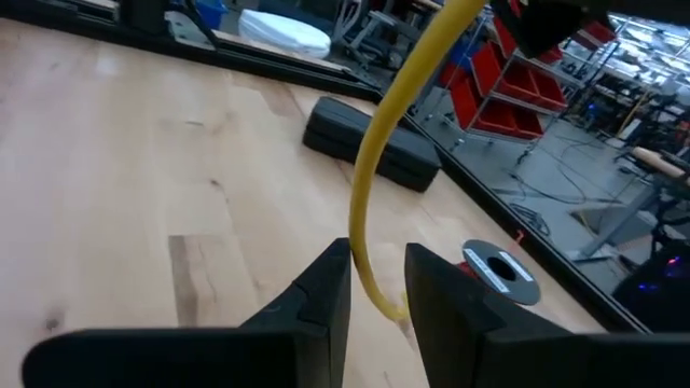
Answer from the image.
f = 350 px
| farther object (the point at (451,59) | the point at (666,143)) | point at (666,143) |
| the point at (153,220) camera depth (meters) | 0.2 |
| camera depth of the point at (346,322) (meters) | 0.1 |
| the point at (593,179) z-depth (meters) | 4.2 |
